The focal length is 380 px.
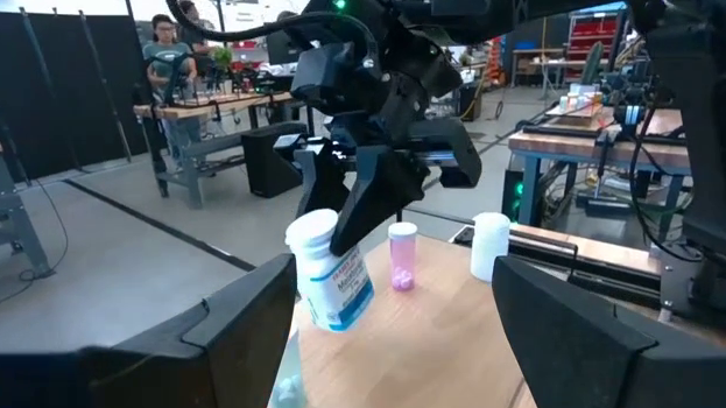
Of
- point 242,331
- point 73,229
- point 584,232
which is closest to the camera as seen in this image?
point 242,331

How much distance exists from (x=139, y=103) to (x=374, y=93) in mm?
3842

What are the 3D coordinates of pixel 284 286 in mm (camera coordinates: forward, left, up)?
(92, 19, -20)

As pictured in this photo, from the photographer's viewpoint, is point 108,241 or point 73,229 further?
point 73,229

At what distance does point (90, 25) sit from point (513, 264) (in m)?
5.156

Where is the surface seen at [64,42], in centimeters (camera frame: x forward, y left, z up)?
(382.9, 301.0, 162.9)

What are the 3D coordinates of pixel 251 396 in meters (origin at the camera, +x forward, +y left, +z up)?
(0.074, 0.022, -0.038)

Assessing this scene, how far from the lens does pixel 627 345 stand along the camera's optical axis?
0.059 meters

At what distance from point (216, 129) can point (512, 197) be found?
9.816 feet

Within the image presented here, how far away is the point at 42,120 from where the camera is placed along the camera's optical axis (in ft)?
12.612

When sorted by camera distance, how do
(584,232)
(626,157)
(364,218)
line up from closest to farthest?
(364,218)
(626,157)
(584,232)

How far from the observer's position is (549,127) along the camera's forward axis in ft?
5.508

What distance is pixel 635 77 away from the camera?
1351mm

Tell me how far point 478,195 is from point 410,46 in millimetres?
3013

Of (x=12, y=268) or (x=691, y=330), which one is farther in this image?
(x=12, y=268)

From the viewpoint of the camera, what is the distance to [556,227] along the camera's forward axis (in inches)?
92.08

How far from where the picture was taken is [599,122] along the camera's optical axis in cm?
162.2

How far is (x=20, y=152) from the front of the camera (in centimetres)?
377.6

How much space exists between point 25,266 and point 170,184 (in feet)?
4.953

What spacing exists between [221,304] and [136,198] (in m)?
4.112

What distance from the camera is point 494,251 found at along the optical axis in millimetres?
341

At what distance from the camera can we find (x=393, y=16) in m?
0.314

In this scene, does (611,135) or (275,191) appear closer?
(611,135)
